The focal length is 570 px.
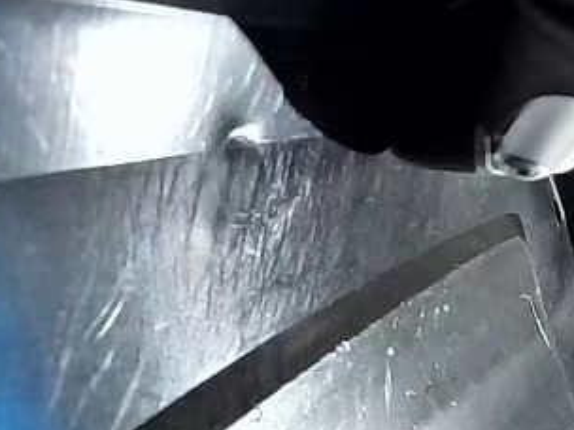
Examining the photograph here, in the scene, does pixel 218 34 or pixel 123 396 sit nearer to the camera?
pixel 123 396

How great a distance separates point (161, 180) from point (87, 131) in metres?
0.02

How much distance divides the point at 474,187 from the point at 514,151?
71mm

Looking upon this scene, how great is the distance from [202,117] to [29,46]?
0.04 m

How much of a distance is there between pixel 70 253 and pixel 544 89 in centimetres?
9.9

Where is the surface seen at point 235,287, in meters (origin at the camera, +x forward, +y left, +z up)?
(0.111, 0.011, -0.014)

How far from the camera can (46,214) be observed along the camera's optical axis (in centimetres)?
8.4

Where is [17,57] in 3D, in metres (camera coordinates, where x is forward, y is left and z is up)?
(0.088, 0.043, 0.025)

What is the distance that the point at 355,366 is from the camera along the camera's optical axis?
14.1 centimetres

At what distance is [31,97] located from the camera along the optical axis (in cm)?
8.8

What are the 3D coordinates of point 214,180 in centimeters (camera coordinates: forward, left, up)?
(11.5, 1.5, 0.7)

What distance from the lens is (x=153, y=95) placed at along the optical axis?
0.11 m

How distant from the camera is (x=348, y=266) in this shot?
150 millimetres

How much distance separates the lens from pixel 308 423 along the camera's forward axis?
0.12 meters

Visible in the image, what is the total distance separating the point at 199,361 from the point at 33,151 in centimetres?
4.5

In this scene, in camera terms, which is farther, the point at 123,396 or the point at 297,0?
the point at 297,0

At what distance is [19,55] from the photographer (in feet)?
0.29

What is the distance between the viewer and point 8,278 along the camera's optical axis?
79mm

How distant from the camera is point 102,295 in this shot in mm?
88

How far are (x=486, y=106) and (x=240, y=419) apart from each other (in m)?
0.10
